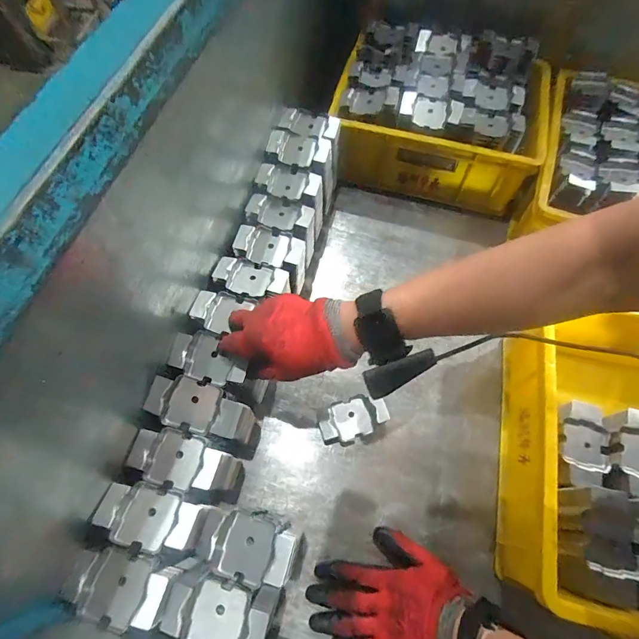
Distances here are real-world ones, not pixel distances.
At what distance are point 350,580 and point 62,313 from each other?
45.7 centimetres

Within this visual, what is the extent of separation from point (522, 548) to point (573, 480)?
0.335ft

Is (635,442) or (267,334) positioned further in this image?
(635,442)

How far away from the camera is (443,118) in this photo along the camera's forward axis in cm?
58.6

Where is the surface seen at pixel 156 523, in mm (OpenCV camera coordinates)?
(-155, 195, 370)

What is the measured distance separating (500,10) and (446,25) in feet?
0.367

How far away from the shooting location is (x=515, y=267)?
30.8 centimetres

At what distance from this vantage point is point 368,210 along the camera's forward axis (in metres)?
0.684

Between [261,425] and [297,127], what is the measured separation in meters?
0.443

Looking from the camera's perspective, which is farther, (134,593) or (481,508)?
(481,508)

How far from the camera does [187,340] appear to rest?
438mm

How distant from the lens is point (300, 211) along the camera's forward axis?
0.535 meters

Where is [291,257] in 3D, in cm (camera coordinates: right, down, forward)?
(-3.7, -8.0, 50.5)

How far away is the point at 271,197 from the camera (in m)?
0.541

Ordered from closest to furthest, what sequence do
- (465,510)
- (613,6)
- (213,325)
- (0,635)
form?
(0,635), (213,325), (465,510), (613,6)

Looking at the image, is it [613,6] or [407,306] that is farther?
[613,6]

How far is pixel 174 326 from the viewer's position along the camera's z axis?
44.0 centimetres

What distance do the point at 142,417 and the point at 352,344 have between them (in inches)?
9.40

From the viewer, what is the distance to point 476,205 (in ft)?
2.207

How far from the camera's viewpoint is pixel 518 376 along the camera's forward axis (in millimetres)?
505

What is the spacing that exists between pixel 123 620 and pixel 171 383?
8.11 inches

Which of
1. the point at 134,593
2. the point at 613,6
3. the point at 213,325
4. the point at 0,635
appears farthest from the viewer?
the point at 613,6

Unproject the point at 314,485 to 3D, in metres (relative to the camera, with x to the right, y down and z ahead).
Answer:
(-0.007, 0.216, 0.505)
